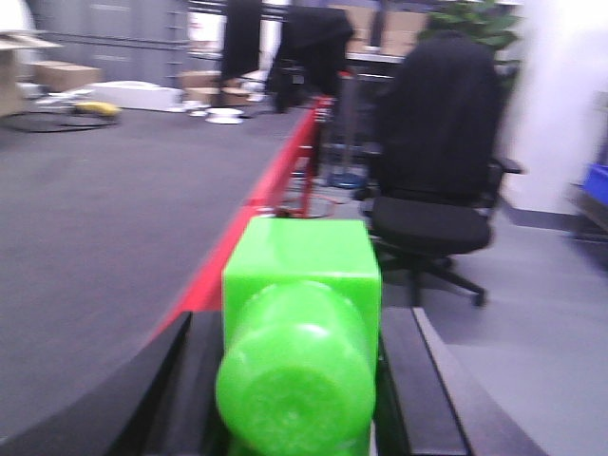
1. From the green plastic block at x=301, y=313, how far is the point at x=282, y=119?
174.3 cm.
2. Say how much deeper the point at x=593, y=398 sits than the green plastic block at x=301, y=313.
151.9 cm.
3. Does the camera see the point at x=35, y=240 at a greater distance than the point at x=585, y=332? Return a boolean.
False
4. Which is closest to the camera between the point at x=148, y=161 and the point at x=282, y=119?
The point at x=148, y=161.
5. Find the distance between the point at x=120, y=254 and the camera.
69.1 cm.
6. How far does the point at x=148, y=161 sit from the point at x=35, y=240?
46.7 cm.
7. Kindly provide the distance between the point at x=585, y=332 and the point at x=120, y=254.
198.3 cm.
